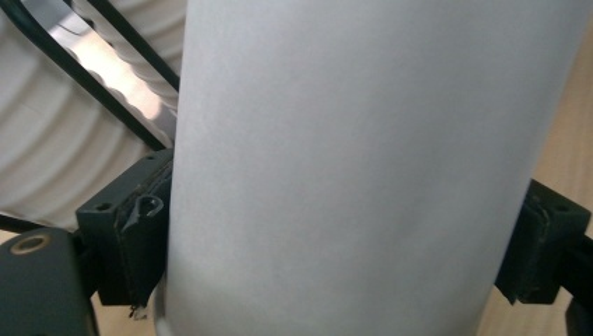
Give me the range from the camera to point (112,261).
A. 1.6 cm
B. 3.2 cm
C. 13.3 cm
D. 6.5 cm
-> D. 6.5 cm
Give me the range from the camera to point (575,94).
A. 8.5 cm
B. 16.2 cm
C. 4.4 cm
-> B. 16.2 cm
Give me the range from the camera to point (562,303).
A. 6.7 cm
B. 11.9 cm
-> B. 11.9 cm
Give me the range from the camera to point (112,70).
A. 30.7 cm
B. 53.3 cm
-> A. 30.7 cm
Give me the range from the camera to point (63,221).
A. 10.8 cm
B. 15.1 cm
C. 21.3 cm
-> B. 15.1 cm
